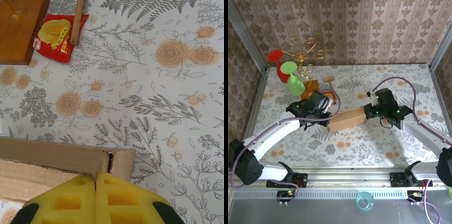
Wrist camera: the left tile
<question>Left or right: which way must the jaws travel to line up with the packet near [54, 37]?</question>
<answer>left</answer>
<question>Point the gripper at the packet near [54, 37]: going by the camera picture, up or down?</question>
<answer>up</answer>
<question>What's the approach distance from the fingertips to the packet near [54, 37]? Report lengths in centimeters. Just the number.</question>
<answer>27.2</answer>
